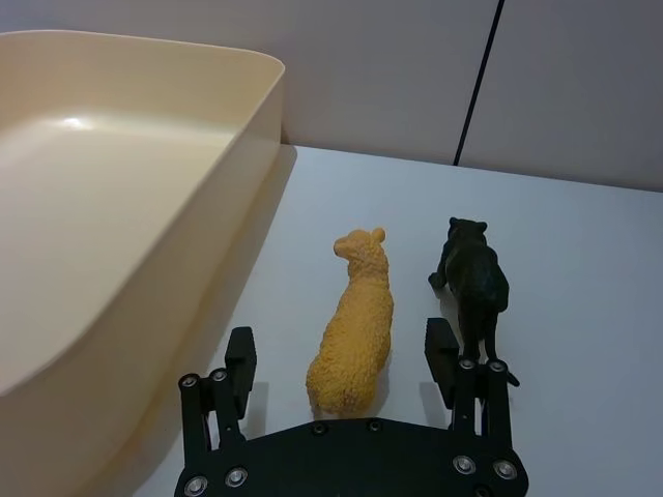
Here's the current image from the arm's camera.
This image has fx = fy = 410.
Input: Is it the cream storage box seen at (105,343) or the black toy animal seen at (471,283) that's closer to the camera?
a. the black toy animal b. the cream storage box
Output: b. the cream storage box
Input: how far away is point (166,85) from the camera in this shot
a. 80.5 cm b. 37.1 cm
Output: b. 37.1 cm
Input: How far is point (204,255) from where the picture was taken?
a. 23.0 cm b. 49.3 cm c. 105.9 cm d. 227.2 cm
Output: a. 23.0 cm
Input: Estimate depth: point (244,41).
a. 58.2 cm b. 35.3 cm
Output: b. 35.3 cm
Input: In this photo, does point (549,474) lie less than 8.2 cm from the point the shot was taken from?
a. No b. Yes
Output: a. No
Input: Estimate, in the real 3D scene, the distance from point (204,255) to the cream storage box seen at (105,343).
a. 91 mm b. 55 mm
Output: a. 91 mm
